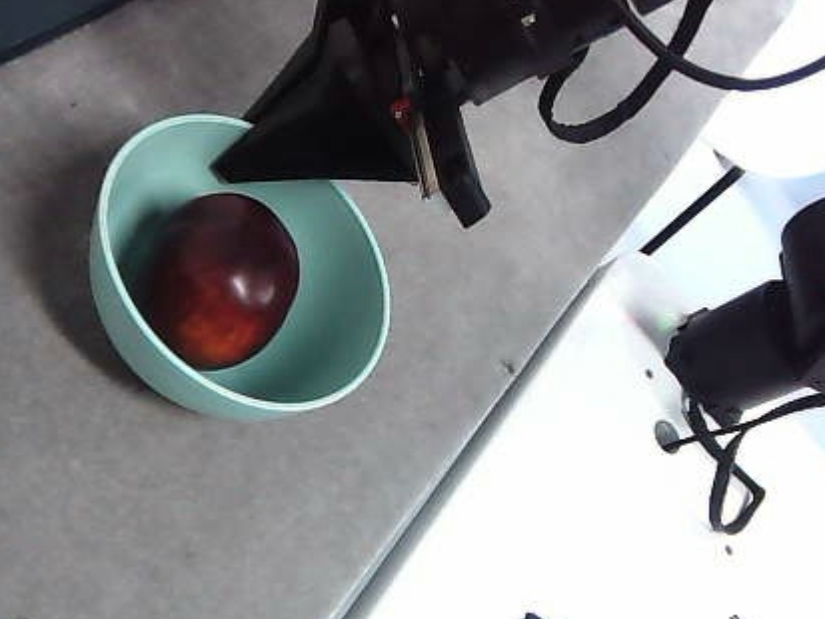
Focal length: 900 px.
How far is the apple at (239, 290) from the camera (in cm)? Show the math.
Physical size ≈ 5.2 cm
Edges: (157, 249), (286, 314)
Size in the image = √((286 − 157)² + (314 − 249)²) = 144 px
Depth = focal length × physical size ÷ size in the image = 900 × 5.2 ÷ 144 = 32.5 cm
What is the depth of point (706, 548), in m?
0.494
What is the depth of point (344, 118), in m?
0.333
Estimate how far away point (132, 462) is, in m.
0.344
